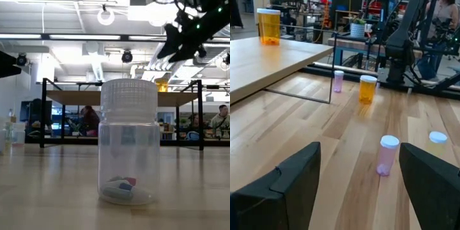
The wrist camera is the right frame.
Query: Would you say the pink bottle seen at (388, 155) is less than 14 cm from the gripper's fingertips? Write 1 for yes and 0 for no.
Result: 0
